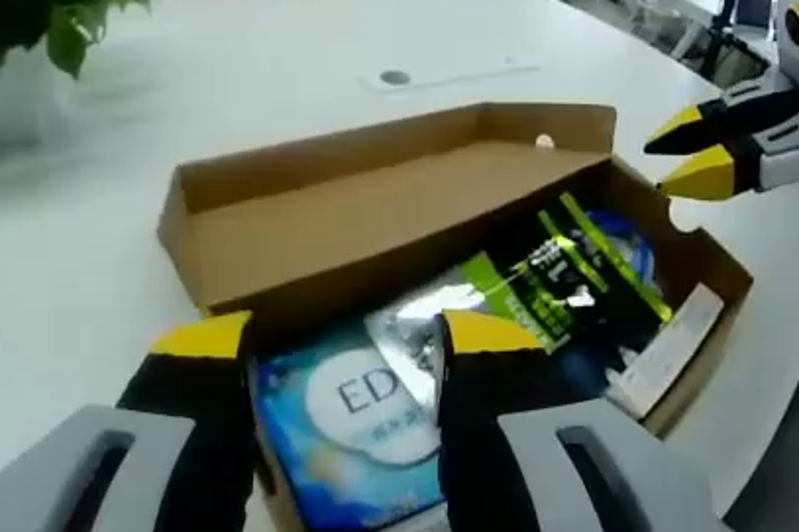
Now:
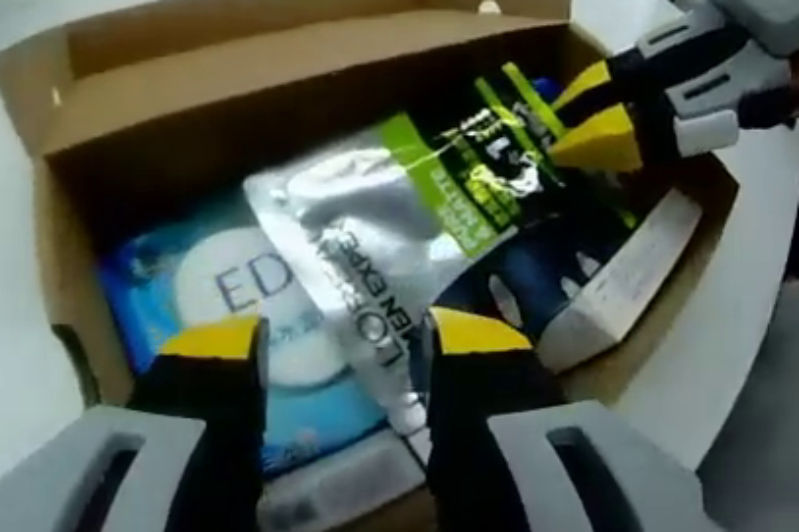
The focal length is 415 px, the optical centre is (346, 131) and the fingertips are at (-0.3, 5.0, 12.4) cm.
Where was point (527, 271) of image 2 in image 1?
[577, 367]
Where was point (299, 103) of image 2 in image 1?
[402, 249]
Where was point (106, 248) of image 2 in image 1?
[251, 369]
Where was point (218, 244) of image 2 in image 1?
[339, 362]
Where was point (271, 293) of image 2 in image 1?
[382, 397]
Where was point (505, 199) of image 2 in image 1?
[561, 314]
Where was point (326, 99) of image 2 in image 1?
[422, 244]
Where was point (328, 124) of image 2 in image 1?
[424, 263]
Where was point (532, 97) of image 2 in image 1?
[586, 223]
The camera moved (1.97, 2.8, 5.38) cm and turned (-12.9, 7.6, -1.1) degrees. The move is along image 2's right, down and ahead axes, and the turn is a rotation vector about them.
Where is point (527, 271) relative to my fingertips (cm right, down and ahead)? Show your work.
In image 1: (577, 367)
Lens distortion: too large to triangulate
Depth ≈ 15.6 cm
Right of the camera ≈ 7.6 cm
Down from the camera ≈ 5.9 cm
Offset = (right, down, depth) - fingertips = (7.6, 5.9, 15.6) - (-0.3, 5.0, 12.4) = (7.9, 0.9, 3.2) cm
Between the fingers? no
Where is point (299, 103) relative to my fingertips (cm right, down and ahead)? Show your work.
In image 1: (402, 249)
Lens distortion: too large to triangulate
Depth ≈ 16.4 cm
Right of the camera = (x - centre x) * depth / focal length = (299 - 346) * 16.4 / 415 = -1.9 cm
Down from the camera = (y - centre y) * depth / focal length = (103 - 131) * 16.4 / 415 = -1.1 cm
Offset = (right, down, depth) - fingertips = (-1.9, -1.1, 16.4) - (-0.3, 5.0, 12.4) = (-1.6, -6.1, 4.0) cm
Between the fingers? no
